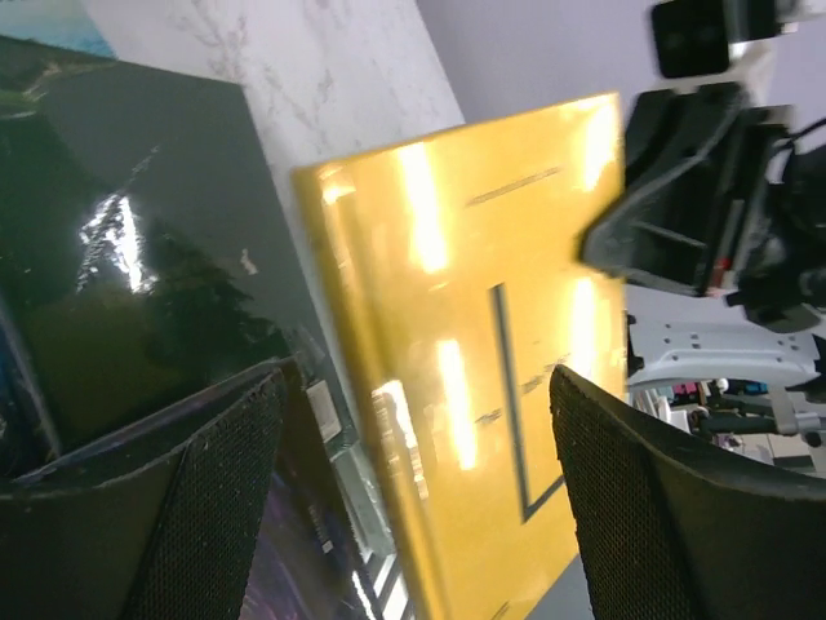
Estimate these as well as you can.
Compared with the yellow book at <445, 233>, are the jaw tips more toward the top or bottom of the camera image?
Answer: Bottom.
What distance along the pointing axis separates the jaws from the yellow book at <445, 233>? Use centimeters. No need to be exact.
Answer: About 4cm.
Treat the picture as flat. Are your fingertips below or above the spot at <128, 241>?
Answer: Below.
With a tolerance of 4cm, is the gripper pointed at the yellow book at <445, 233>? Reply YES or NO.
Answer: YES.
